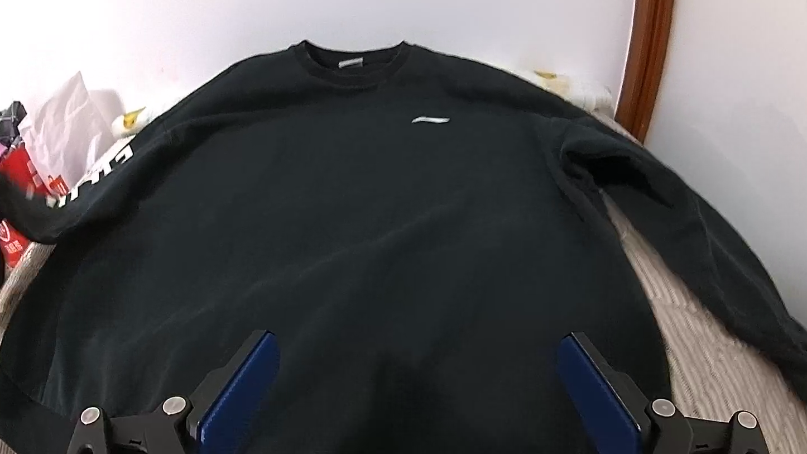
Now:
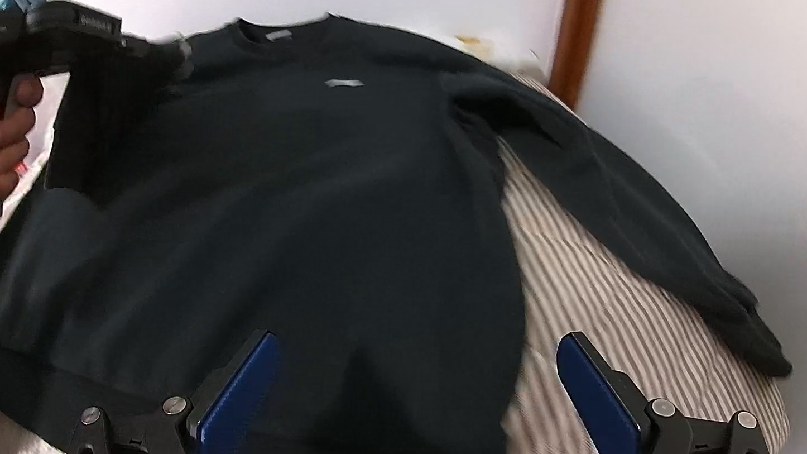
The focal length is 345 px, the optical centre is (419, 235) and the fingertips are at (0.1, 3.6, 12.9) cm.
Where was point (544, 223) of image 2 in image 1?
[657, 286]
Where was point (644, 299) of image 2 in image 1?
[736, 356]
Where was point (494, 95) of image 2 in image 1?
[608, 153]
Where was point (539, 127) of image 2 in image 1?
[650, 188]
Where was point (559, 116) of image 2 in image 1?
[667, 176]
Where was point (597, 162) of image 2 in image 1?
[702, 225]
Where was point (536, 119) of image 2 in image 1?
[648, 180]
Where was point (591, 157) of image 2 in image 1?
[697, 220]
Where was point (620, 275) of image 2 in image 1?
[719, 335]
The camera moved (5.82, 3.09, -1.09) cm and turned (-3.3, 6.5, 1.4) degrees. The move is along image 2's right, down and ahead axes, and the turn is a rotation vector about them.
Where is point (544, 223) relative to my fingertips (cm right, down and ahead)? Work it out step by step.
In image 1: (657, 286)
Lens distortion: too large to triangulate
Estimated depth ≈ 21.3 cm
Right of the camera ≈ 8.1 cm
Down from the camera ≈ -0.8 cm
Offset = (right, down, depth) − fingertips = (8.1, -0.8, 21.3) − (0.1, 3.6, 12.9) = (8.0, -4.4, 8.4) cm
Between the fingers? no
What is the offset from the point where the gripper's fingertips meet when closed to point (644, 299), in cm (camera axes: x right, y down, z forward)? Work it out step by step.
In image 1: (736, 356)
Lens distortion: too large to triangulate
Estimated depth ≈ 17.5 cm
Right of the camera ≈ 13.7 cm
Down from the camera ≈ 3.9 cm
Offset = (right, down, depth) − fingertips = (13.7, 3.9, 17.5) − (0.1, 3.6, 12.9) = (13.6, 0.3, 4.6) cm
Between the fingers? no
